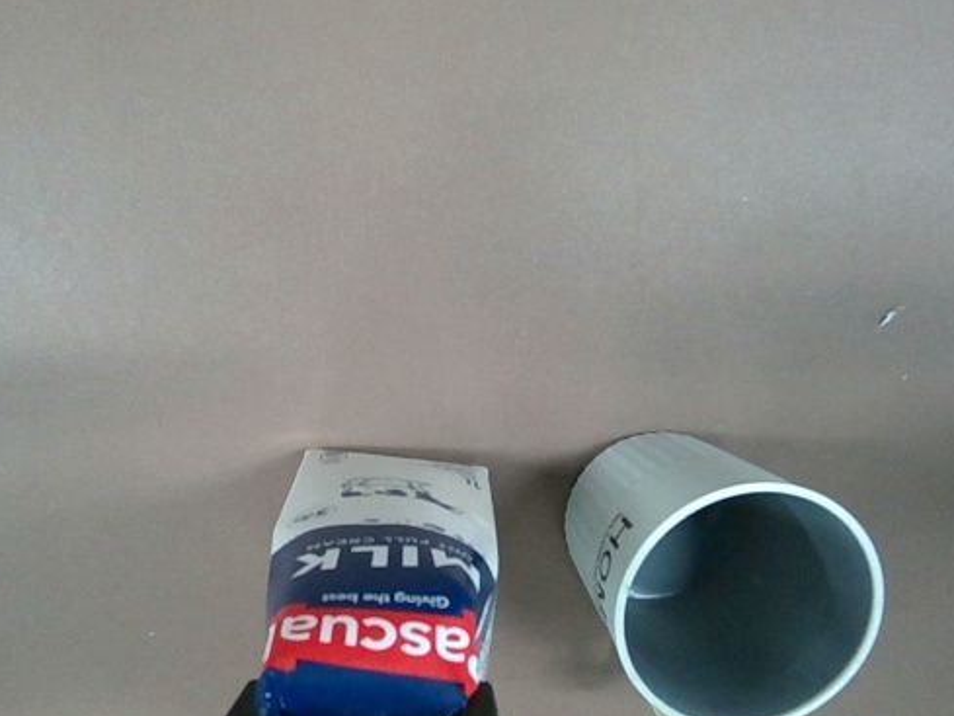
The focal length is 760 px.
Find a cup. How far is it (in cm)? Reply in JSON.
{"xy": [732, 584], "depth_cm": 30.4}
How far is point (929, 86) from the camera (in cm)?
28.1
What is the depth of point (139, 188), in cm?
29.1
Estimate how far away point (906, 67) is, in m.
0.280
